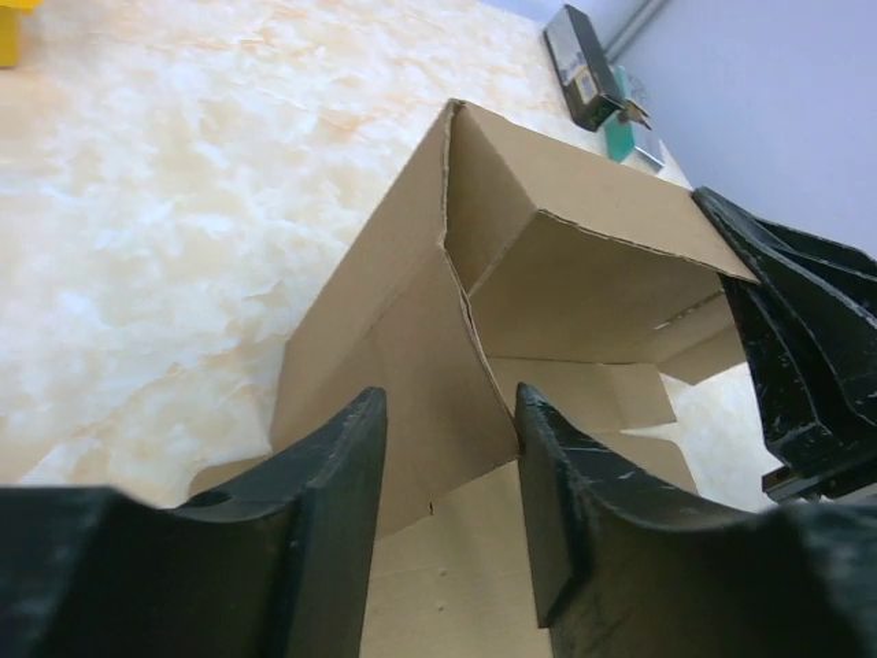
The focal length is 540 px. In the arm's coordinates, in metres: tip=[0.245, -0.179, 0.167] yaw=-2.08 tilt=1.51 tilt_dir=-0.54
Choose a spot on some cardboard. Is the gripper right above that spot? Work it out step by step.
Cardboard: at (470, 213)
Spot straight below the gripper: (448, 398)
Error right in the image ~ -0.003 m
Error up in the image ~ 0.055 m
Image right, in the arm's axes = (cos(yaw), sin(yaw)) = (cos(-2.08), sin(-2.08)) = (-0.487, -0.873)
Image up, in the arm's axes = (-sin(yaw), cos(yaw)) = (0.873, -0.487)
Move = error right * image right + error up * image up = -0.003 * (-0.487, -0.873) + 0.055 * (0.873, -0.487) = (0.049, -0.024) m
Target = tip + move = (0.245, -0.179) + (0.049, -0.024) = (0.294, -0.203) m
Distance to move = sqrt(0.049**2 + (-0.024)**2) = 0.055 m
Lined up (within 0.02 m)? 0.055 >= 0.02, so no
